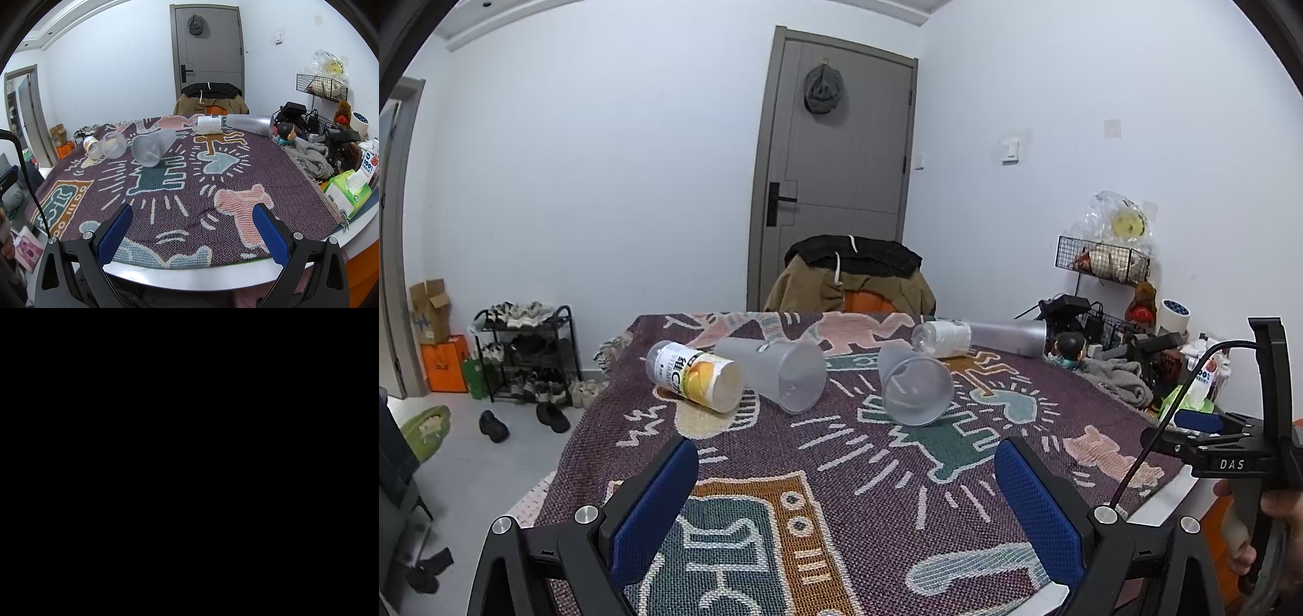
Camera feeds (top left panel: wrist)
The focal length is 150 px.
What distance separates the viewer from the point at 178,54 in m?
1.397

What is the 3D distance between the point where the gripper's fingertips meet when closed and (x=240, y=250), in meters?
0.115

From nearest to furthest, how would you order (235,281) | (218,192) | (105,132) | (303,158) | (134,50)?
(235,281) < (218,192) < (303,158) < (105,132) < (134,50)

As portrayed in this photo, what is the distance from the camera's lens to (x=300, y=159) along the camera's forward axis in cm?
31.6

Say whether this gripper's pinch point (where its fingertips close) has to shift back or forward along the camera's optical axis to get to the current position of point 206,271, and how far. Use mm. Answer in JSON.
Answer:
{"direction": "forward", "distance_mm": 24}

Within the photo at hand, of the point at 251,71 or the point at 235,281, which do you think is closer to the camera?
the point at 235,281

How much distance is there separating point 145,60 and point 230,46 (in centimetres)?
107.1

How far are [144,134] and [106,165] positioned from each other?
24.0 centimetres

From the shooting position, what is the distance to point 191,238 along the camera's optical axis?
7.76 inches

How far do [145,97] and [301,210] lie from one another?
192.4cm

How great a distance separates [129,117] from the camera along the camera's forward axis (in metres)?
1.816

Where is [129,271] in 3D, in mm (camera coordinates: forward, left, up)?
(150, 89, -155)

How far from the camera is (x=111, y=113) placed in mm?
1759

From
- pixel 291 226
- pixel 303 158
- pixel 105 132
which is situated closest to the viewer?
pixel 291 226

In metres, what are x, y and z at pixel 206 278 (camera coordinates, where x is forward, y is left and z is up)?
(0.146, -0.018, -0.150)

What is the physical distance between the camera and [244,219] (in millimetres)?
214

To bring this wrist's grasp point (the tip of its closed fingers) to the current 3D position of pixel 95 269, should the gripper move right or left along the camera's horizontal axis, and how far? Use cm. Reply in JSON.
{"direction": "left", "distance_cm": 4.3}

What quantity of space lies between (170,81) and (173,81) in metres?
0.040

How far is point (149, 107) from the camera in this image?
175.7 centimetres

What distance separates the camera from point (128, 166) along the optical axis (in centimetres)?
37.3

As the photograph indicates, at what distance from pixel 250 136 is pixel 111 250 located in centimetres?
51.6

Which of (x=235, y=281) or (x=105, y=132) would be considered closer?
(x=235, y=281)

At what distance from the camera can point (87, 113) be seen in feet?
5.617

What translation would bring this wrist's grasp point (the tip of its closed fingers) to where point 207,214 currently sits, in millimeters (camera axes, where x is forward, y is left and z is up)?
(104, -25, -49)

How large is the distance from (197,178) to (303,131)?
50.0 centimetres

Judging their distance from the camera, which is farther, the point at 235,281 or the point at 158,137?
the point at 158,137

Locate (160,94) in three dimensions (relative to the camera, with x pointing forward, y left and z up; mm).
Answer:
(1678, 400, 862)
